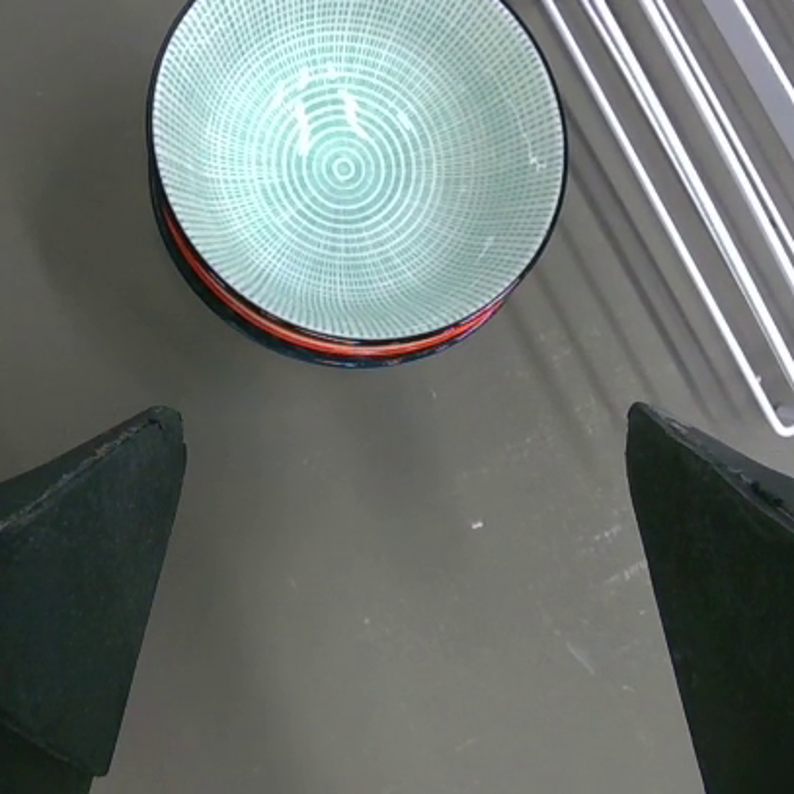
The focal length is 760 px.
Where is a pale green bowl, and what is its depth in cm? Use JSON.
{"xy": [357, 125], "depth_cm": 23.1}
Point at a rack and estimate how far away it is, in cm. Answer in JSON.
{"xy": [791, 24], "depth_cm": 31.8}
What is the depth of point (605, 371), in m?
0.29
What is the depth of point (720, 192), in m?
0.31
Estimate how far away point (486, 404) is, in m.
0.28
